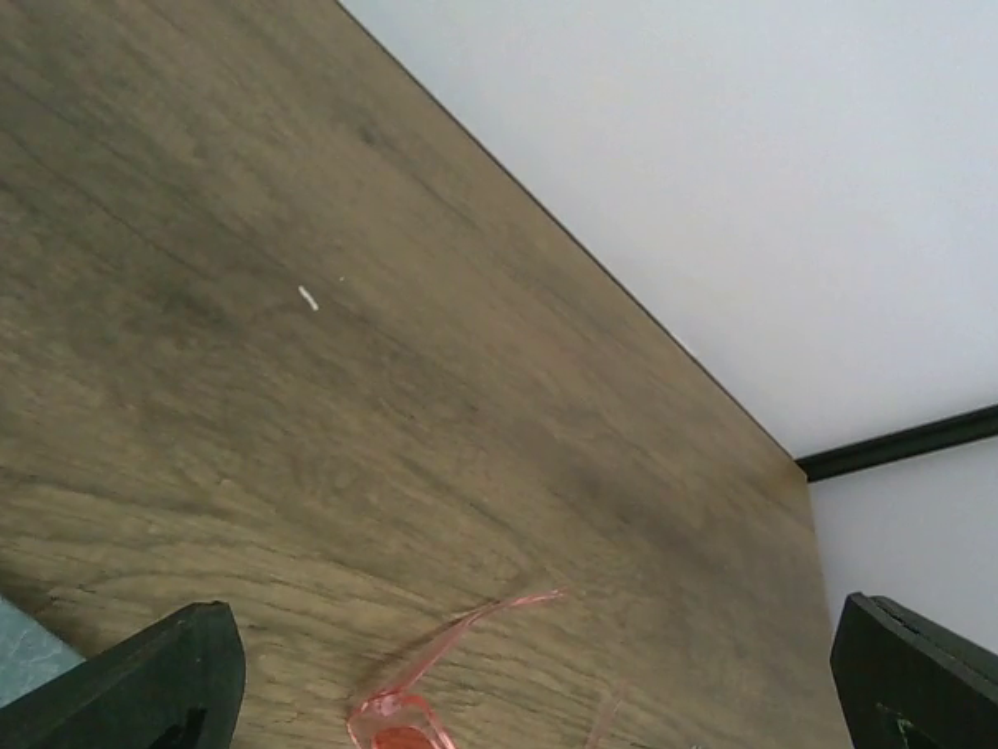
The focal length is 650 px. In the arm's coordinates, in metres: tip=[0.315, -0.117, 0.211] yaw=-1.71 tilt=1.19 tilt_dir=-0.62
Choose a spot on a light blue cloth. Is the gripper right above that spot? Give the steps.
Light blue cloth: pixel (35, 655)
Spot straight below the gripper: (69, 716)
Offset right in the image ≈ -0.023 m
Offset up in the image ≈ 0.012 m
Image right, in the arm's axes = (cos(yaw), sin(yaw)) = (cos(-1.71), sin(-1.71)) = (-0.139, -0.990)
Image up, in the arm's axes = (-sin(yaw), cos(yaw)) = (0.990, -0.139)
Move = offset right * image right + offset up * image up = -0.023 * (-0.139, -0.990) + 0.012 * (0.990, -0.139) = (0.015, 0.021) m
New position = tip + move = (0.315, -0.117) + (0.015, 0.021) = (0.330, -0.096) m
Distance to move = sqrt(0.015^2 + 0.021^2) = 0.026 m
Lined up (within 0.02 m)? 0.026 >= 0.02, so no
